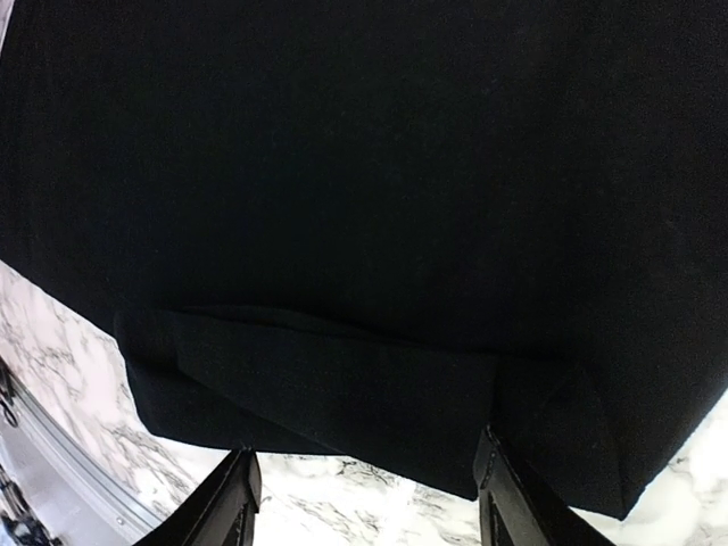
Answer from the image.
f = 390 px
**Question:** How far does the hand need to go straight ahead to be even with the black garment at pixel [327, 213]? Roughly is fine. Don't use digits.
**Answer:** Eighty-five millimetres.

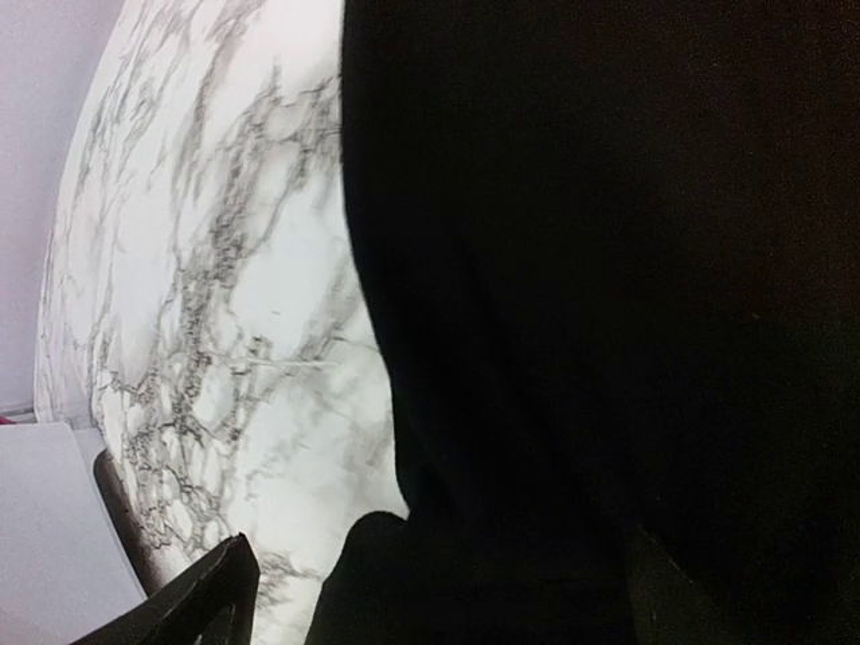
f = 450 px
**Question:** How far does the hand need to go straight ahead to be even with the black garment at pixel [601, 194]? Roughly is fine. Don't use digits.
**Answer:** Thirty-one millimetres.

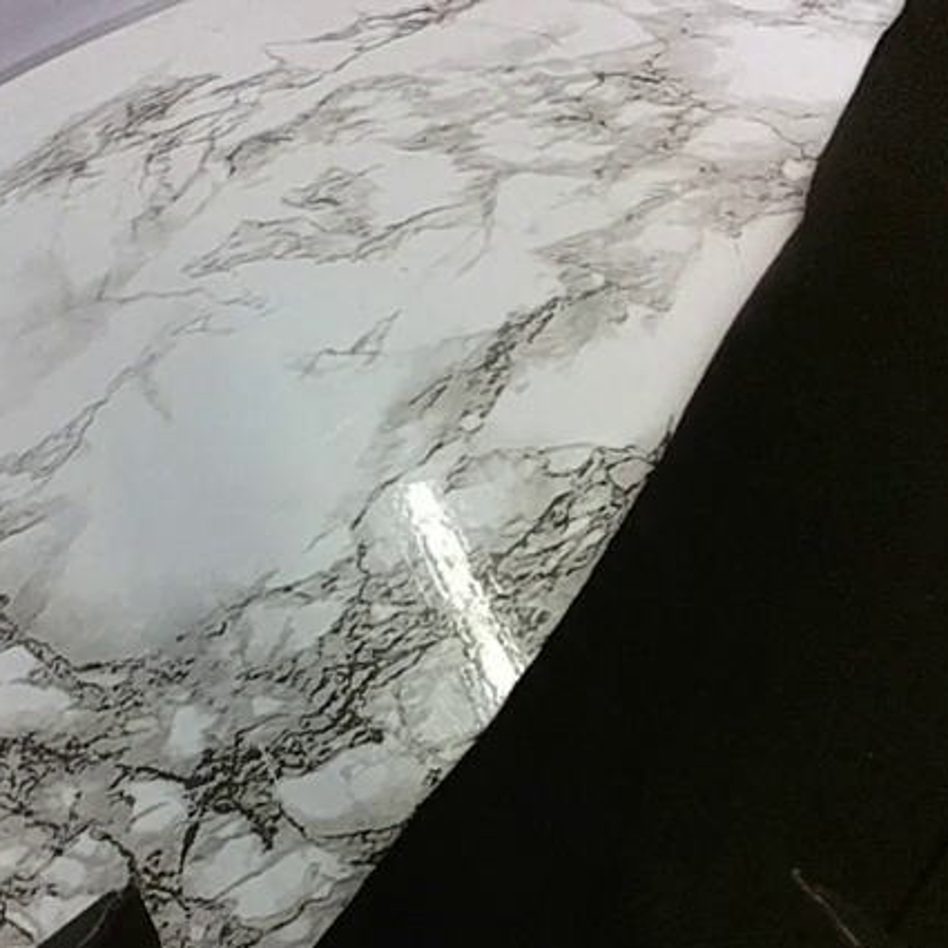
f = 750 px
**Question:** How far does the hand need to go straight ahead to be even with the black garment at pixel [853, 659]? Roughly is fine. Don't use digits.
**Answer:** Ninety-two millimetres.

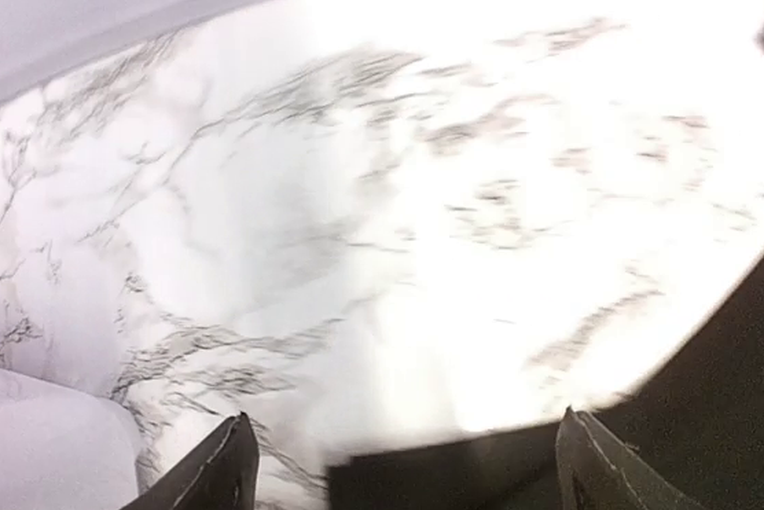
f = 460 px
**Question:** How far does the hand need to go straight ahead to be even with the black garment at pixel [731, 425]? Roughly is fine. Don't use digits.
**Answer:** Seventy millimetres.

